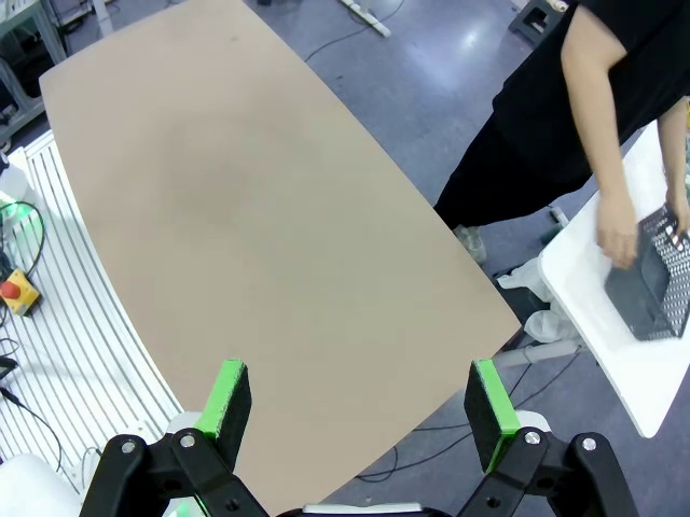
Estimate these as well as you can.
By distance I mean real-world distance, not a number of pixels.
Prompt: Work out how far the spot at pixel (x=71, y=380) is from the spot at pixel (x=95, y=386).
Response: The Euclidean distance from the spot at pixel (x=71, y=380) to the spot at pixel (x=95, y=386) measures 6.3 cm.

Prompt: Between the spot at pixel (x=229, y=305) and the spot at pixel (x=267, y=94), what's the distance?
Response: Measured point to point, the spot at pixel (x=229, y=305) and the spot at pixel (x=267, y=94) are 47.1 cm apart.

Prompt: how far away is the spot at pixel (x=95, y=386) from the camera in this shot
Response: Along the camera's viewing axis, the spot at pixel (x=95, y=386) is 67.6 cm out.

Prompt: What's the depth to the spot at pixel (x=71, y=380)?
Response: In this image, the depth of the spot at pixel (x=71, y=380) is roughly 66.8 cm.

Prompt: the depth at the spot at pixel (x=18, y=301)?
Response: The estimated depth of the spot at pixel (x=18, y=301) from the camera is 63.4 cm.

